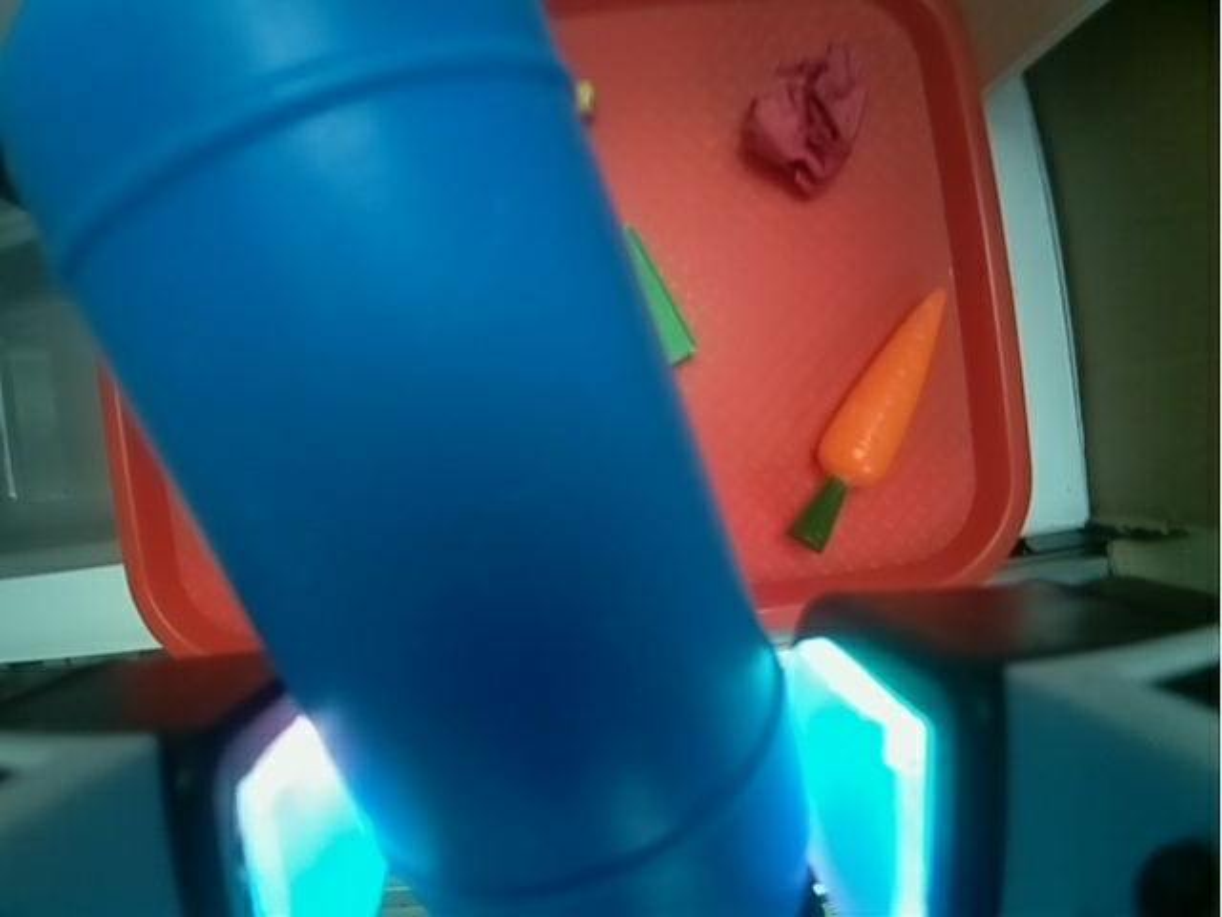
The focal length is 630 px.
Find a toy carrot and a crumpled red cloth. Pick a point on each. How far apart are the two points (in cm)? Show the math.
Toy carrot: pixel (875, 419), depth ≈ 26.6 cm
Crumpled red cloth: pixel (806, 117), depth ≈ 25.0 cm
Offset across the image ≈ 12.7 cm
Depth offset = 26.6 − 25.0 = 1.6 cm
Straight-line distance = √(offset across the image² + depth offset²) = √(12.7² + 1.6²) = 12.8 cm
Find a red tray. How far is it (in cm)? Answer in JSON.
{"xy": [963, 383], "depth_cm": 28.4}
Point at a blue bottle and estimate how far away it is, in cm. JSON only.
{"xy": [411, 478], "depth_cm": 5.0}
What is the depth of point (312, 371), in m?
0.048
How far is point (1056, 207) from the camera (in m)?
0.285
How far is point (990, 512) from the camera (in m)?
0.280
